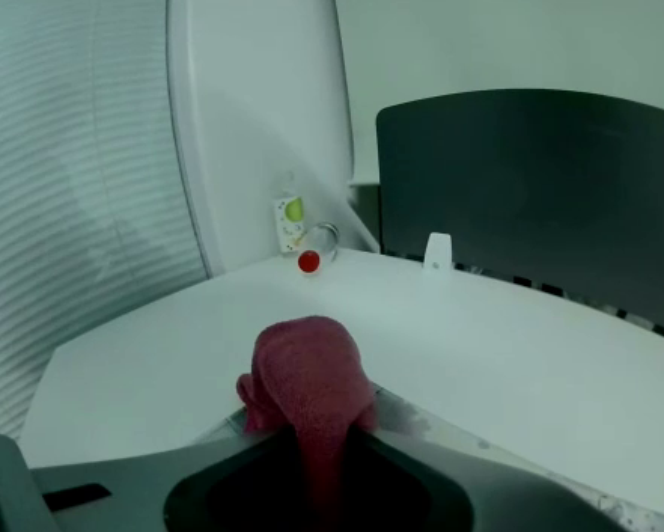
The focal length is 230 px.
Question: Find the depth of point <300, 201>.
Answer: ~47.8 centimeters

Question: closer to camera: point <530, 267> or point <371, 214>?
Answer: point <530, 267>

Question: distance from camera to point <398, 119>?
Answer: ~32.7 centimeters

Question: what is distance between point <530, 267> and point <462, 171>
Answer: ~15.5 centimeters

Question: Is the separation between point <398, 362> and the camera under 7.2 centimeters?
Answer: no

Question: Pick the nearer of point <395, 443> and point <462, 171>.
Answer: point <395, 443>

Question: What's the as-the-crow-flies distance from point <371, 214> to point <300, 201>?
Answer: ~38.7 centimeters

